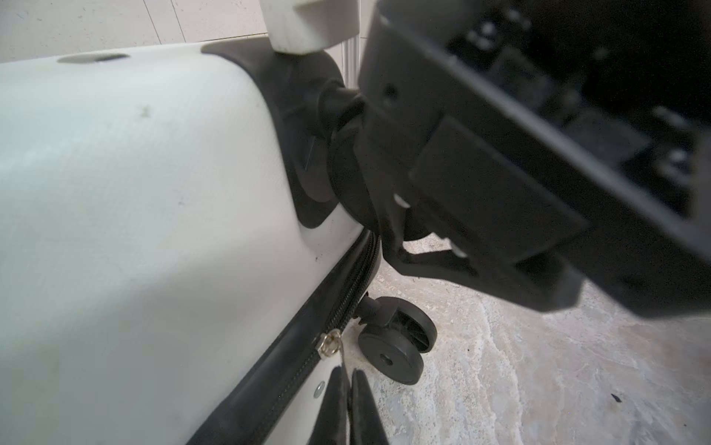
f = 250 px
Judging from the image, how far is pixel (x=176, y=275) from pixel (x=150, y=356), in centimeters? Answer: Just about 1.9 cm.
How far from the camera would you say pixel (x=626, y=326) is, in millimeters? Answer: Around 253 mm.
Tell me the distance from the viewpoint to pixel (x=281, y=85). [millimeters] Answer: 83 mm or so.
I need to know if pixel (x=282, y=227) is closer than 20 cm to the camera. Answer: Yes
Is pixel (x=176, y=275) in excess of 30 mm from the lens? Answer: Yes
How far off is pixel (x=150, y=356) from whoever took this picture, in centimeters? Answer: About 6.1 cm.
